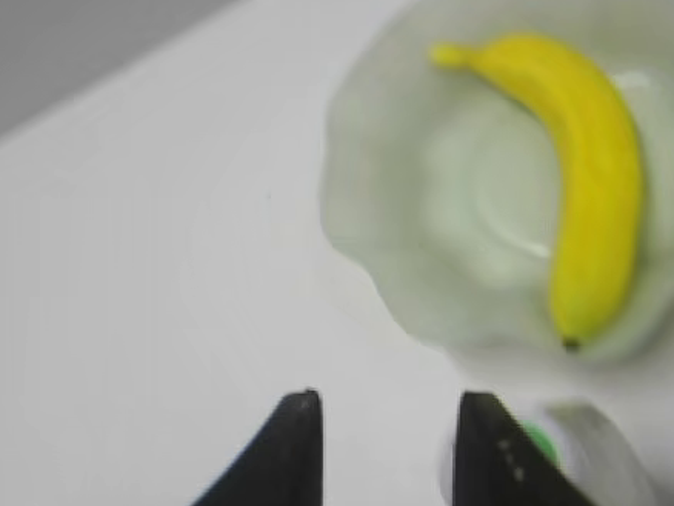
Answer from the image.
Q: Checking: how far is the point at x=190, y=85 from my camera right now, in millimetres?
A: 512 mm.
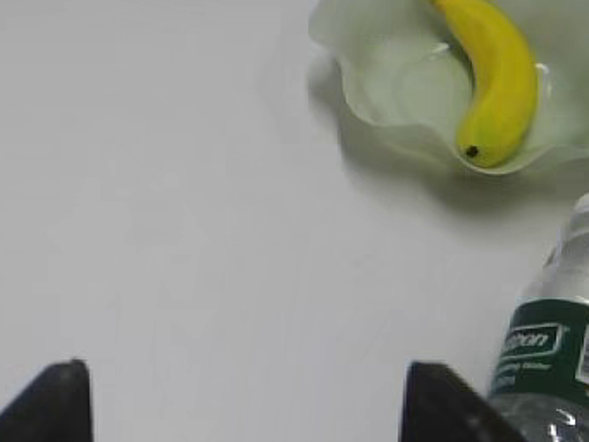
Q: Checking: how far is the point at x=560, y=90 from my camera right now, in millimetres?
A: 565 mm.
